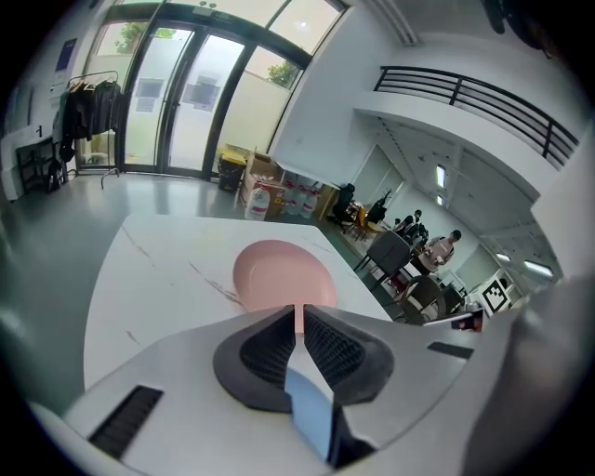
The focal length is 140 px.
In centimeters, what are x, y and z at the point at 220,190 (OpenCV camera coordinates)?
(-135.6, -82.2, 216.3)

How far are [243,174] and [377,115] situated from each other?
9.031 ft

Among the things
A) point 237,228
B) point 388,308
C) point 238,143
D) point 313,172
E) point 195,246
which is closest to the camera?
point 195,246

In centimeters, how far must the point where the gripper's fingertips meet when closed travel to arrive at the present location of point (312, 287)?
27.0

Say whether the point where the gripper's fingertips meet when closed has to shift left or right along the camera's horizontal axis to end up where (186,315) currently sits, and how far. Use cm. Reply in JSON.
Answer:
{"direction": "left", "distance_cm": 20.1}

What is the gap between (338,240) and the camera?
2792 millimetres

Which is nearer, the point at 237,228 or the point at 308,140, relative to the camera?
the point at 237,228

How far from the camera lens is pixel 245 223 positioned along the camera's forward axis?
1.501ft

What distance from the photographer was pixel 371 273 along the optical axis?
2.167 m

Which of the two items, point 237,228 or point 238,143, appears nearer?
point 237,228

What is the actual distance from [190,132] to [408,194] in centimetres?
682.3

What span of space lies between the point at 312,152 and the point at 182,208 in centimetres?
240.7

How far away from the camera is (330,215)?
3862 mm

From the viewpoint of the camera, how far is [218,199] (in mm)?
1930

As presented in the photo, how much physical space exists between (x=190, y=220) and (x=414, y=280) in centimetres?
173.0

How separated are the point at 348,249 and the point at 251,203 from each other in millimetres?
1947

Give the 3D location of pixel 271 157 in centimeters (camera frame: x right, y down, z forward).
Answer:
(-48.9, -141.1, 224.6)

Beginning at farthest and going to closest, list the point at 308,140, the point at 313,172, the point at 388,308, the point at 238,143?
1. the point at 313,172
2. the point at 308,140
3. the point at 238,143
4. the point at 388,308

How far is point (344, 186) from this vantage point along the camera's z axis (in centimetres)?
347.5

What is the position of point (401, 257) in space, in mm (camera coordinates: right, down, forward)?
(1021, 203, 1236)

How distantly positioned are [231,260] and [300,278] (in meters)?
0.186

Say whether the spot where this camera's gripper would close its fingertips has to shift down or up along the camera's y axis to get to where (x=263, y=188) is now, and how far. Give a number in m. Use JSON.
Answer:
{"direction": "up", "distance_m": 0.675}

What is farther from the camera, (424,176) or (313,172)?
(424,176)

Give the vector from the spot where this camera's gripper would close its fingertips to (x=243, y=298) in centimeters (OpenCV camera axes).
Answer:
(-11.5, 6.1, 13.2)

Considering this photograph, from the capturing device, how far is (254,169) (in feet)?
6.324

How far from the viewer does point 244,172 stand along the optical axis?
2.071 m

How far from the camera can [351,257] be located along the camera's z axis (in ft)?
8.096
